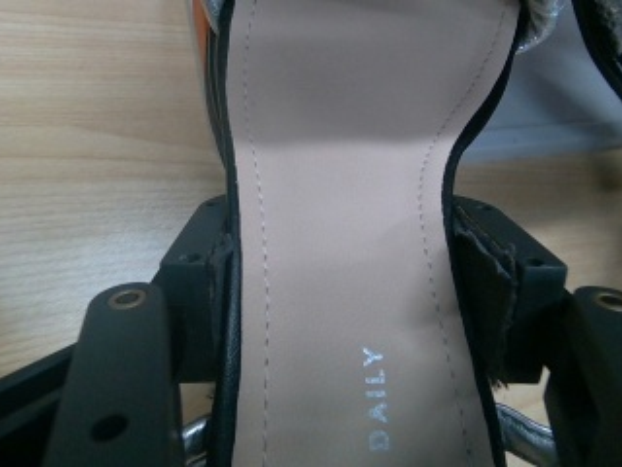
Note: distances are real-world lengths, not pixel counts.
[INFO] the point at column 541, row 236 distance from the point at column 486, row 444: 0.149 m
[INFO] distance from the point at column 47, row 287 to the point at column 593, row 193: 0.244 m
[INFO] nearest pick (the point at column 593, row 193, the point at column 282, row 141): the point at column 282, row 141
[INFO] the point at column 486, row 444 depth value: 0.072 m
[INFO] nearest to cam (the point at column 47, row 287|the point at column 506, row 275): the point at column 506, row 275
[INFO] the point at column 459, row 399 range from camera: 0.076 m
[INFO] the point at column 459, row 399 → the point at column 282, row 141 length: 0.063 m
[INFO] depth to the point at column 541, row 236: 0.194 m
